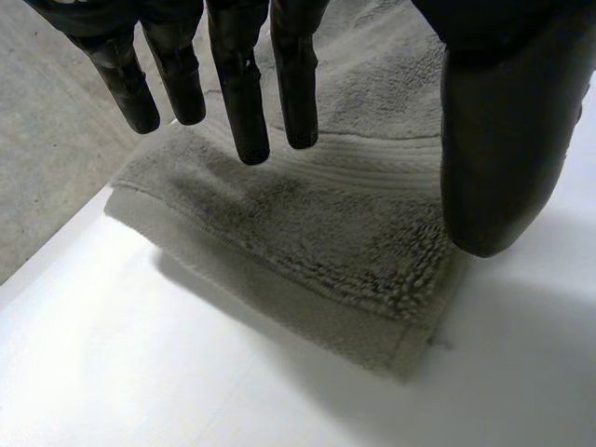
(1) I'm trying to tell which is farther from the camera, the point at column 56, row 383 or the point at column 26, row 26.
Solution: The point at column 26, row 26 is the more distant one.
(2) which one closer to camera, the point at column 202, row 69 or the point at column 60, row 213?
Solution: The point at column 60, row 213 is the nearer one.
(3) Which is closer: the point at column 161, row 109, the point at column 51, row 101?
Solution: The nearer one is the point at column 51, row 101.
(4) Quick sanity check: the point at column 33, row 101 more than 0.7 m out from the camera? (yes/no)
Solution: No.
